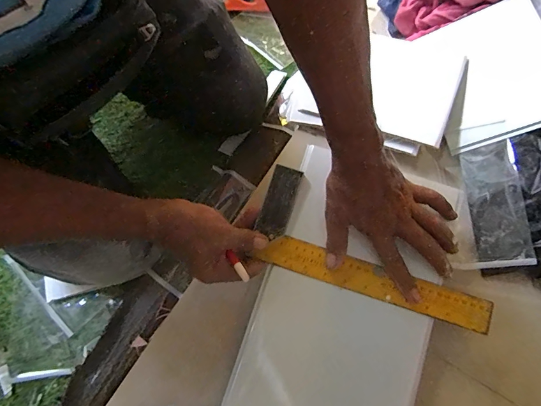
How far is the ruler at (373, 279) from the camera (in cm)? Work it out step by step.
Edges: (266, 246), (491, 319)
Physical size ≈ 29.1 cm
Apparent size = √((491 − 266)² + (319 − 246)²) = 237 px
Focal length ≈ 360 px
Distance = focal length × physical size / apparent size = 360 × 29.1 / 237 = 44.2 cm
